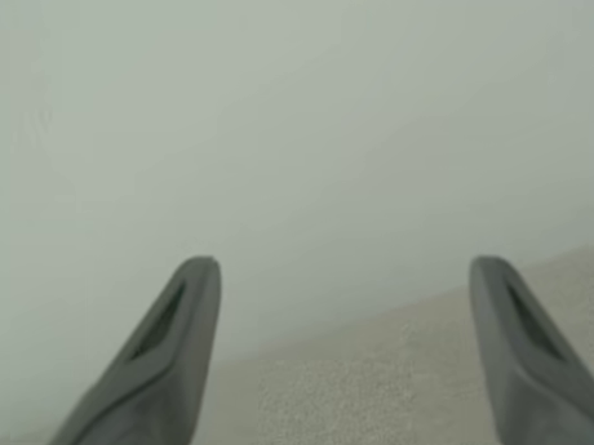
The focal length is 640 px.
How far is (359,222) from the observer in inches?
25.74

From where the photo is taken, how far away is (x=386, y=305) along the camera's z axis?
26.95 inches

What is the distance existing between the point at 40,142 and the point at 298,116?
28.1cm

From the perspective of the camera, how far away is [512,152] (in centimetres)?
59.8

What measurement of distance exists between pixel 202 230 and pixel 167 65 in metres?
0.176

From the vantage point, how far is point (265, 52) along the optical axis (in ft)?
1.980

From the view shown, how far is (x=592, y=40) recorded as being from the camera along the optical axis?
54.6cm

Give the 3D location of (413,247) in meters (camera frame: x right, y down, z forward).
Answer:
(0.123, 0.025, 0.653)

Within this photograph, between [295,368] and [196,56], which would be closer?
[295,368]

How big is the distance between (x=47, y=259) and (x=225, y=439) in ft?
1.380

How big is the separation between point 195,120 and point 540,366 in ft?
1.943

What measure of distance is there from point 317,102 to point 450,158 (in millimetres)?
141

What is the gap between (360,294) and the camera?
68.6cm

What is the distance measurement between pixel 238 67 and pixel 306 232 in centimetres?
18.2

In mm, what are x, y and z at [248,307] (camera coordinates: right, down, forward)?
(-55, 97, 719)

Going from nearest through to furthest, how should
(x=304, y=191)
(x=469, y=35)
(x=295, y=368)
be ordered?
(x=295, y=368)
(x=469, y=35)
(x=304, y=191)

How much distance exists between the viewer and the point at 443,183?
62.2cm

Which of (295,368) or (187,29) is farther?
(187,29)

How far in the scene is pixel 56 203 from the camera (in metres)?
0.711

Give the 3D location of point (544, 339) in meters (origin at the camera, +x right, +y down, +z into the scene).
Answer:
(0.034, 0.016, 0.085)

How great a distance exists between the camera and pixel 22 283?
30.02 inches

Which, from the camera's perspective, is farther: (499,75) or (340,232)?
(340,232)

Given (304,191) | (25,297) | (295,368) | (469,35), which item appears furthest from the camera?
(25,297)
